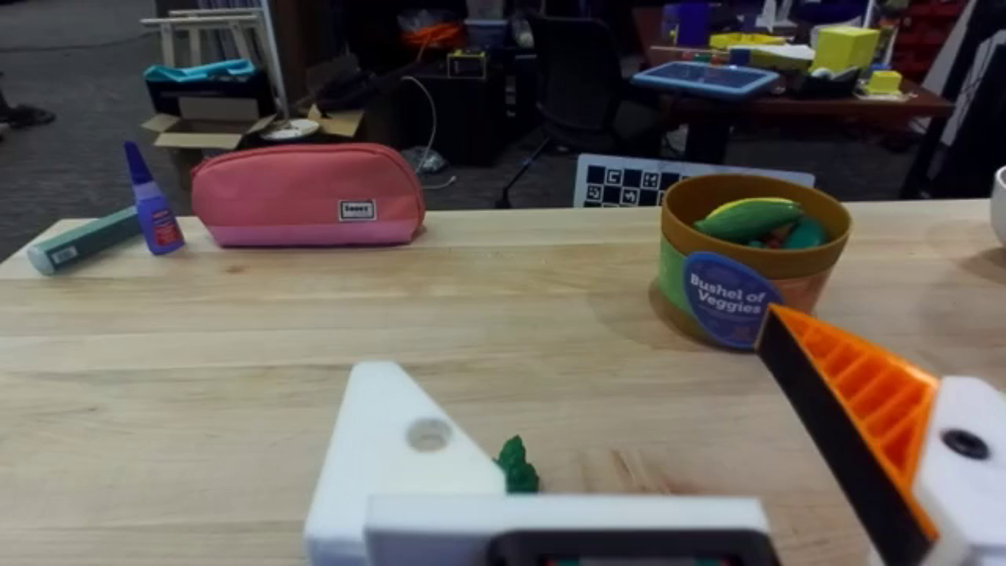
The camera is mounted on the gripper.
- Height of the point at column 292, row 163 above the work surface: 0.089 meters
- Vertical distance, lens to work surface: 0.289 meters
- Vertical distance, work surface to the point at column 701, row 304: 0.039 meters
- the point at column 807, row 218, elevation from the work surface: 0.084 meters
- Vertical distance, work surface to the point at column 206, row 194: 0.055 meters
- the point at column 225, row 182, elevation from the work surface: 0.068 meters
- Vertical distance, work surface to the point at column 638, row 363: 0.000 meters
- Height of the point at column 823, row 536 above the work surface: 0.000 meters
